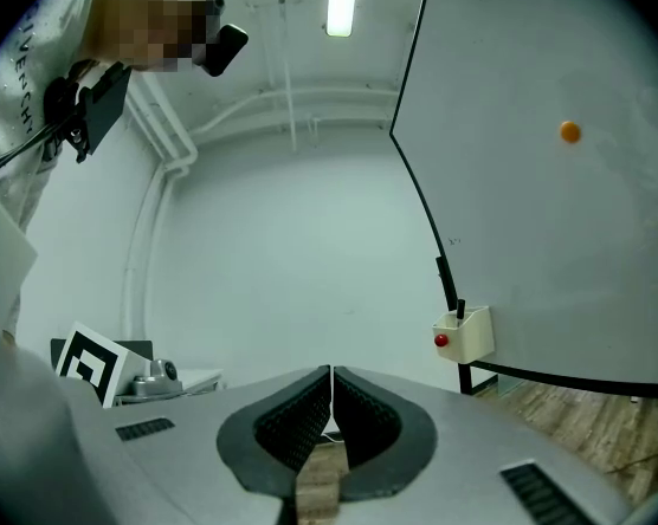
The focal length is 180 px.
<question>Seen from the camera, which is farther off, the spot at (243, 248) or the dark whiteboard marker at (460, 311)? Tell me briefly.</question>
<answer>The spot at (243, 248) is further.</answer>
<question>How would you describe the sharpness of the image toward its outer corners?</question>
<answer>The outer corners appear softer and less sharp than the central area.</answer>
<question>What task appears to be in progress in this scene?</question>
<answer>The specific task is unclear, although a gripper is positioned near a whiteboard while a person stands nearby.</answer>
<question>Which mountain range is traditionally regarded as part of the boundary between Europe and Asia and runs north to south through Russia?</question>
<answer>The Ural Mountains are traditionally regarded as part of that boundary.</answer>
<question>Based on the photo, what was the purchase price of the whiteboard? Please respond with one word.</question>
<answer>Unknown</answer>
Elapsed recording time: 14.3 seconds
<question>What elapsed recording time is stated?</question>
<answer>The stated elapsed recording time is 14.3 seconds.</answer>
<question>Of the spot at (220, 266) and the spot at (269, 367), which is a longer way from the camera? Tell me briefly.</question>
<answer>The spot at (220, 266) sits farther back.</answer>
